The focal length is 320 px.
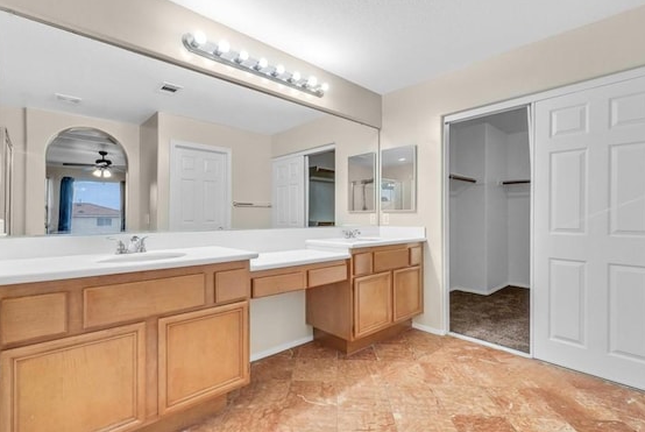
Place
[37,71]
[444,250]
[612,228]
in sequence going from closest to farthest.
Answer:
[37,71], [612,228], [444,250]

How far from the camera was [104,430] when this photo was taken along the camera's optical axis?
1272 millimetres

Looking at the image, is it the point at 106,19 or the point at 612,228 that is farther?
the point at 612,228

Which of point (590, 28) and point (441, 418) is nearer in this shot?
point (441, 418)

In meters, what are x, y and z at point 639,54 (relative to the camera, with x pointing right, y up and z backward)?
(1.90, 0.97, -1.88)

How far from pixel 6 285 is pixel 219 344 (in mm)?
863

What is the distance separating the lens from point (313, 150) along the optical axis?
9.02 ft

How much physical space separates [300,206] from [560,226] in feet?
6.25

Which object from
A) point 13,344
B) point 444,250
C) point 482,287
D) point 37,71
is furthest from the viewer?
point 482,287

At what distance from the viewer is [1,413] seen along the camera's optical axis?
1.08 m

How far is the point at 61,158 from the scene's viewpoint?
163 centimetres

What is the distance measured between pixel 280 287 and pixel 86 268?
988mm

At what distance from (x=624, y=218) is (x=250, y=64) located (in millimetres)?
2591

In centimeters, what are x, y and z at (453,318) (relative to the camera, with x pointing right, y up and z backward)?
(133, -104, -320)

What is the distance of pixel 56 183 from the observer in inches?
63.7

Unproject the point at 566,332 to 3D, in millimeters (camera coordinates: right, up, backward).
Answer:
(1681, -801, -2168)

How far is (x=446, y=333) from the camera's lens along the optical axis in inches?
110

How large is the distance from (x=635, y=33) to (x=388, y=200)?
1.99 meters

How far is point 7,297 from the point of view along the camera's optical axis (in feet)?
3.54

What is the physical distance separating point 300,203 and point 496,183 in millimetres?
3119

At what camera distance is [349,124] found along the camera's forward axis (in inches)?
117

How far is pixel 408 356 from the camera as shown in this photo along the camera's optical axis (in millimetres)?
2369

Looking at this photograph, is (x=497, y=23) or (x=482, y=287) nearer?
(x=497, y=23)
